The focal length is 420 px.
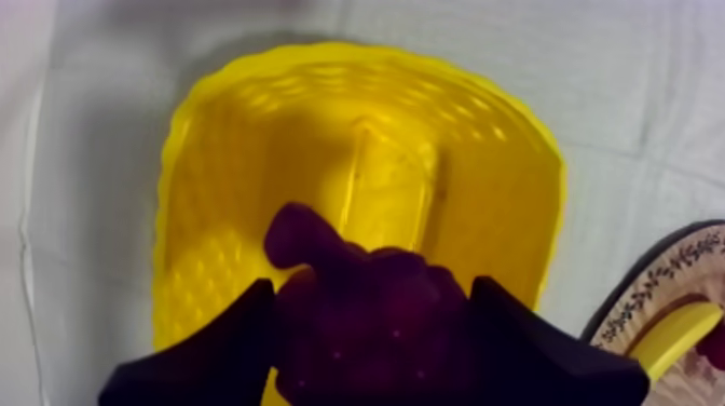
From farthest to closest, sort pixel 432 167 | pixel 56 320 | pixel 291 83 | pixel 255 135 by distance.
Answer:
pixel 56 320 > pixel 432 167 > pixel 255 135 > pixel 291 83

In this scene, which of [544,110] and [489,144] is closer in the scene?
[489,144]

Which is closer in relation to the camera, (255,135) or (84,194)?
(255,135)

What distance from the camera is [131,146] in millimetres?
290

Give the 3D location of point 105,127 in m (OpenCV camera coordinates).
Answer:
(-0.208, -0.064, 0.287)

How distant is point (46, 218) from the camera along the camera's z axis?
299mm

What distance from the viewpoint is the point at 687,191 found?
29.4cm

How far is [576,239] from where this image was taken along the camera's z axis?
0.987ft

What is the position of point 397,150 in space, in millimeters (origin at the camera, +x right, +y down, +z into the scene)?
(24, -39, 288)

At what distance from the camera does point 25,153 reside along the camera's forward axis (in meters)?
0.288

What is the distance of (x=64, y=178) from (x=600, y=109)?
450mm

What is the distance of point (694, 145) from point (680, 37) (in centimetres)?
9.9

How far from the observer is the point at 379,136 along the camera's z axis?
286 millimetres

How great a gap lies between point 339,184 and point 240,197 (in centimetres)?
6.9

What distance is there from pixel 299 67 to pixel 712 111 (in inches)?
14.65

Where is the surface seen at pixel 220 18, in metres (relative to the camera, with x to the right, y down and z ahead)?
(-0.105, -0.139, 0.275)

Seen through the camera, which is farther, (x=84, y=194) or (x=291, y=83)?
(x=84, y=194)

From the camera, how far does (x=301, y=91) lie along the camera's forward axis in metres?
0.250

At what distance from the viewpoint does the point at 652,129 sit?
286 millimetres

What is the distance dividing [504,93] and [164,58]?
0.247 m

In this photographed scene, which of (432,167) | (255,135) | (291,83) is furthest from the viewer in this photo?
(432,167)

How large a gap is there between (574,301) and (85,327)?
438 mm

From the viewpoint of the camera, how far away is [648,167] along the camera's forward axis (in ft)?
0.956
